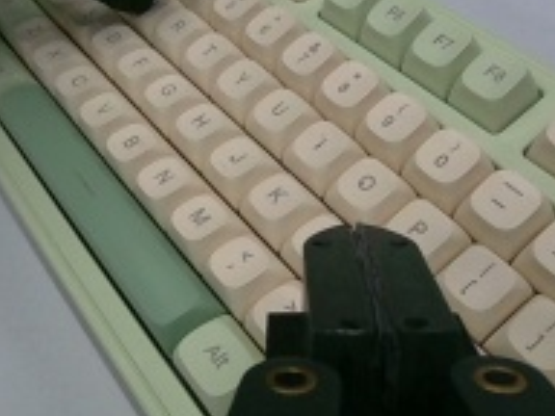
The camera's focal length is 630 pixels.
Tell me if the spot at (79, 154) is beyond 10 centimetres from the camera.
Yep
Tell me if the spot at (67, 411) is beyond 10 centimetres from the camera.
Yep
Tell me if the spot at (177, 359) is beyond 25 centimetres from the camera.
Nope
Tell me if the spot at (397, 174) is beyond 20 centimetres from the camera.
Nope
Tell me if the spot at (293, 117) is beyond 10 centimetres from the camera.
Yep
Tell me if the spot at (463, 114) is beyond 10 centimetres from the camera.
Yep
